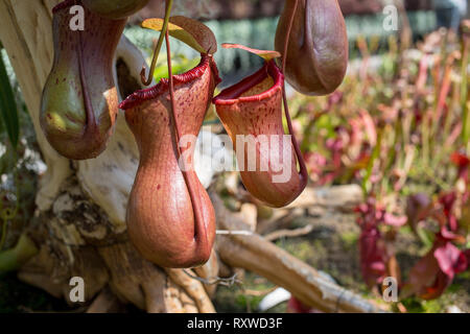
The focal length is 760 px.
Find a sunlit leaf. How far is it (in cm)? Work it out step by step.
Location: (187, 32)
Opposite edges: (147, 19), (216, 44)
Size in the image = √((216 - 147)² + (44 - 19)²) = 73 px
Actual size ≈ 5.2 cm
Distance = focal length · actual size / size in the image = 760 · 5.2 / 73 = 54.1 cm
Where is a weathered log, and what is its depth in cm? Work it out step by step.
Location: (281, 266)
Opposite edges: (210, 195), (381, 310)
Size in the image = √((381 - 210)² + (310 - 195)²) = 206 px
Actual size ≈ 24.5 cm
Distance = focal length · actual size / size in the image = 760 · 24.5 / 206 = 90.4 cm
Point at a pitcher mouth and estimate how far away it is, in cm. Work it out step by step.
Location: (177, 80)
Opposite edges: (119, 106), (215, 65)
Size in the image = √((215 - 119)² + (106 - 65)²) = 104 px
Actual size ≈ 7.3 cm
Distance = focal length · actual size / size in the image = 760 · 7.3 / 104 = 53.3 cm
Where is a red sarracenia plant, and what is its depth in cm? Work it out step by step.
Location: (375, 241)
Opposite edges: (375, 199), (375, 285)
Size in the image = 285 - 199 = 86 px
Actual size ≈ 11.3 cm
Distance = focal length · actual size / size in the image = 760 · 11.3 / 86 = 99.9 cm
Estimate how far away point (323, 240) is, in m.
1.24
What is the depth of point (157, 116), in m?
0.52
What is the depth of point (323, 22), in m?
0.57
